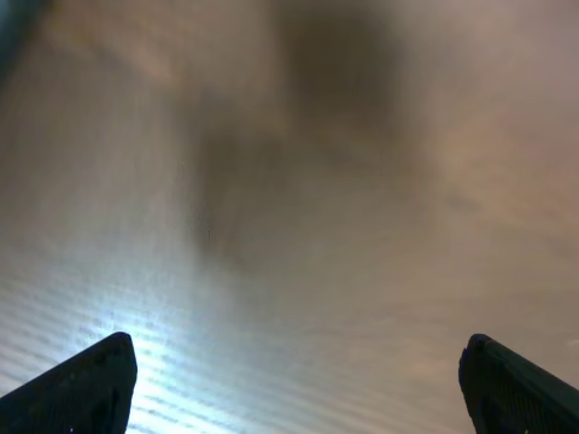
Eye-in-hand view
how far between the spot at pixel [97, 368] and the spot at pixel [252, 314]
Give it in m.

0.134

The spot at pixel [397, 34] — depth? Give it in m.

0.227

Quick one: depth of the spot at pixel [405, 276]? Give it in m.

0.228

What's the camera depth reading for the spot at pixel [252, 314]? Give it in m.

0.212

